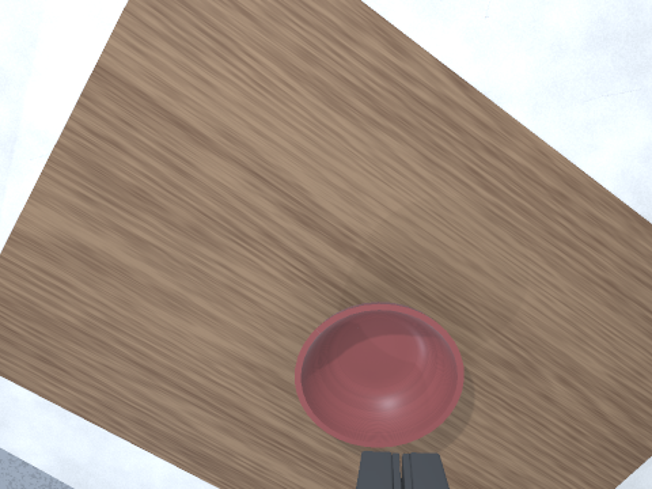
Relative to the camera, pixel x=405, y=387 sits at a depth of 28.0 centimeters.
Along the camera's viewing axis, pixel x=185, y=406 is 29.8 centimeters out.
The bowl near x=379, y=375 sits 28.1 centimeters from the camera.
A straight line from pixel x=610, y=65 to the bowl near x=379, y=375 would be 17.9 centimeters long.
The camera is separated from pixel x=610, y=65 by 22.6 centimeters.
